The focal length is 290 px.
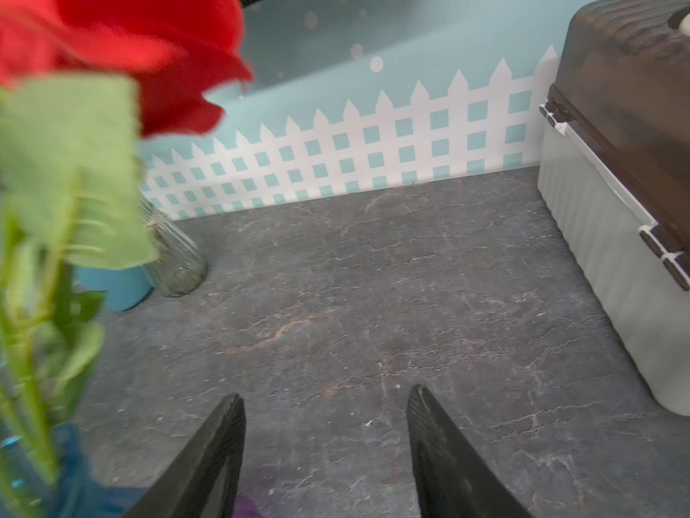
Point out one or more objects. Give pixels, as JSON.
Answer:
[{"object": "vase", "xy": [4, 471]}, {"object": "red rose", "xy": [115, 45]}]

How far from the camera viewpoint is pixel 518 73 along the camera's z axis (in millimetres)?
476

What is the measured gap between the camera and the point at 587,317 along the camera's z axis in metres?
0.335

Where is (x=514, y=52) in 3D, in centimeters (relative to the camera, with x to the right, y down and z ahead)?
(25.8, -29.6, 45.9)

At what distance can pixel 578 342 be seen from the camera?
32.1 centimetres

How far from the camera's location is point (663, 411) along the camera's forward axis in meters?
0.271

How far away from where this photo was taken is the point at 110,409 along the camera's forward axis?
395mm

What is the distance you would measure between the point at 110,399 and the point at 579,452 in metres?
0.564

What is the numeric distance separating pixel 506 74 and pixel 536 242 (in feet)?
0.858

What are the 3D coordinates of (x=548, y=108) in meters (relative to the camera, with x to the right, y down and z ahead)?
(0.250, -0.173, 0.375)

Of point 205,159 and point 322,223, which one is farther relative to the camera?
point 205,159

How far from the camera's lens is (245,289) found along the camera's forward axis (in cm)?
49.6

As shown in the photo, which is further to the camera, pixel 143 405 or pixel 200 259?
pixel 200 259

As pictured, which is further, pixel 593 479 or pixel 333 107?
pixel 333 107

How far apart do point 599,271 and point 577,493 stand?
0.195m

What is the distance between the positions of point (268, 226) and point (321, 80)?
28.2 centimetres

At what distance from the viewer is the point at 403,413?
0.311 meters

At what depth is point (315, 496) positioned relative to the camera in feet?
0.919
